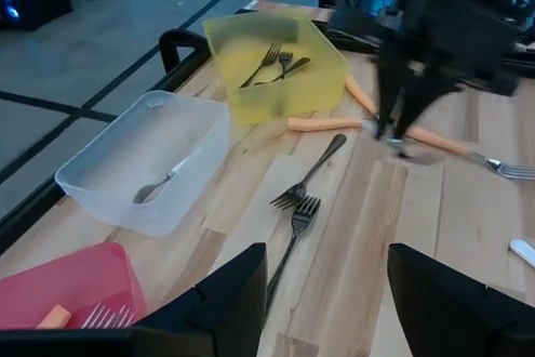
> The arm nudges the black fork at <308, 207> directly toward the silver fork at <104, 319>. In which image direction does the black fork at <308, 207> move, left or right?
left
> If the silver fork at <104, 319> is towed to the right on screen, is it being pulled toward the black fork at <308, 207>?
yes
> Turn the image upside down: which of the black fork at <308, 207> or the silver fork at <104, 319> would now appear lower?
the black fork
